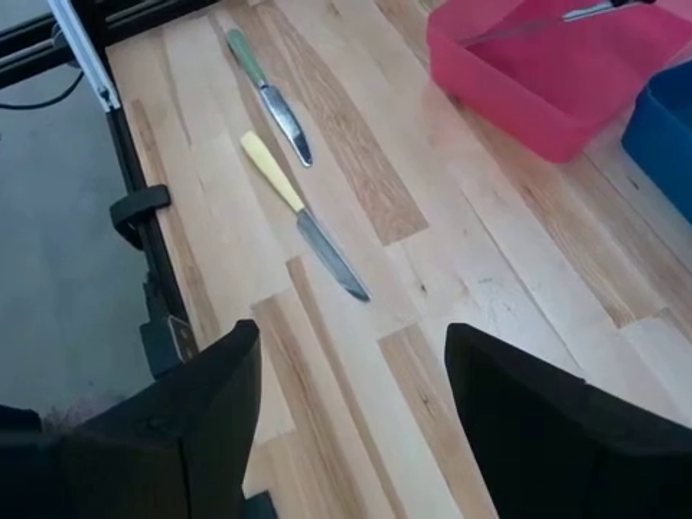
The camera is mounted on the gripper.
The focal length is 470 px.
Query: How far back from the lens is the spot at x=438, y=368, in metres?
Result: about 0.381 metres
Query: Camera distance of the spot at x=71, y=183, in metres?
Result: about 1.618 metres
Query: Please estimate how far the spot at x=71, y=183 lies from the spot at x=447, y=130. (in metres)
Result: about 1.586 metres
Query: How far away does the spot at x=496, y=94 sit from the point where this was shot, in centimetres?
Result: about 43.9 centimetres
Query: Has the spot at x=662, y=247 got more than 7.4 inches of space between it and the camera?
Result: yes
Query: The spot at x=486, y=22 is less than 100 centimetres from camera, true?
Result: yes
